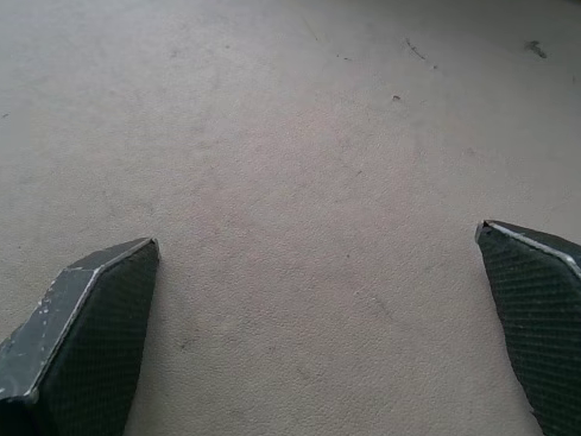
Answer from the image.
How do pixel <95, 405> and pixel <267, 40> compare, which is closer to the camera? Pixel <95, 405>.
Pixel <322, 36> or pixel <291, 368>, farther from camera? Pixel <322, 36>.
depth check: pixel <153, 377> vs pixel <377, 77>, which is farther Pixel <377, 77>.
